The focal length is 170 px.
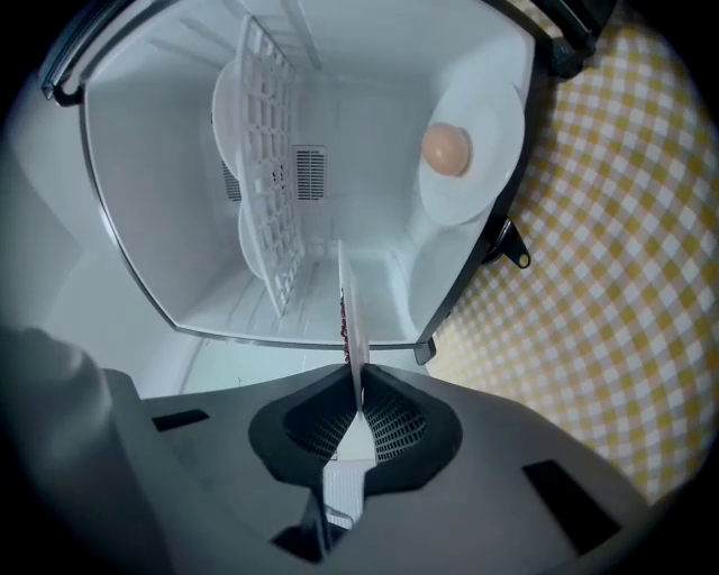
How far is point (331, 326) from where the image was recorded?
10.08 inches

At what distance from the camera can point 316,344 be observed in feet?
0.793

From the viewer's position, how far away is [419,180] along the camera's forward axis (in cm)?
20.9

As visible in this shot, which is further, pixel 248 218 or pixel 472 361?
pixel 472 361

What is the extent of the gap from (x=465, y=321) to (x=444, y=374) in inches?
4.65

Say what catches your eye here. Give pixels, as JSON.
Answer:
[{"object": "plate", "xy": [349, 320]}]

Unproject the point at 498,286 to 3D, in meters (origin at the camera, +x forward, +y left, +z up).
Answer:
(0.169, -0.163, -0.003)

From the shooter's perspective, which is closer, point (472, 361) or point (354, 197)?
point (472, 361)

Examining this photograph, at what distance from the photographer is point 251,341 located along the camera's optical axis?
0.233 meters

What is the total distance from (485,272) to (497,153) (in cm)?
14.1

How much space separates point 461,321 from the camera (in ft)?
0.775

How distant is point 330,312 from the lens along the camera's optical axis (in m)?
0.274

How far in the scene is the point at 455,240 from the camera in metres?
0.166

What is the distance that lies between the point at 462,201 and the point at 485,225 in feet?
0.106

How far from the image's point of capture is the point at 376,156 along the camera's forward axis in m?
0.250

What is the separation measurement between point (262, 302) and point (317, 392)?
25.1cm

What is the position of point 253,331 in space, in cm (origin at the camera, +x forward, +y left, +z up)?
(22.8, 16.3, -7.2)

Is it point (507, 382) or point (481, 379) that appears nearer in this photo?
point (507, 382)
